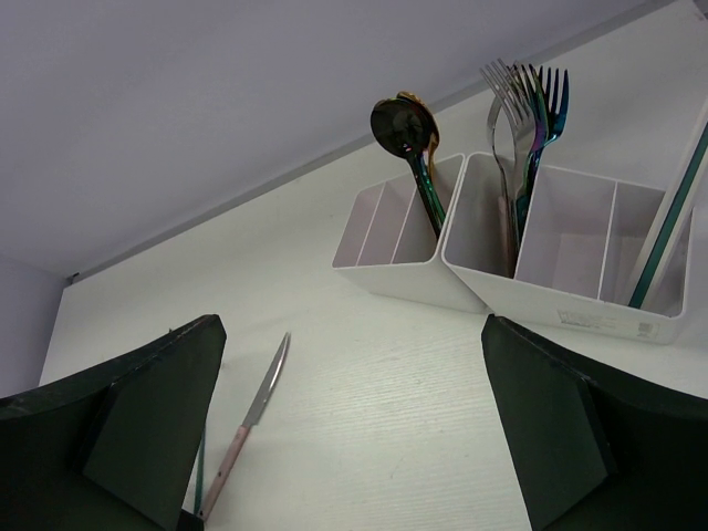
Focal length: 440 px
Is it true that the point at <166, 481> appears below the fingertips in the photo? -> Yes.
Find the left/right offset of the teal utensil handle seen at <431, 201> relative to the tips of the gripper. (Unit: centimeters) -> Probably 6.9 centimeters to the right.
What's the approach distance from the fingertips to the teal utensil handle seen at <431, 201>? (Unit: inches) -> Roughly 8.0 inches.
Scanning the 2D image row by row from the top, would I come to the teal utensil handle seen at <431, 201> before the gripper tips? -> Yes.
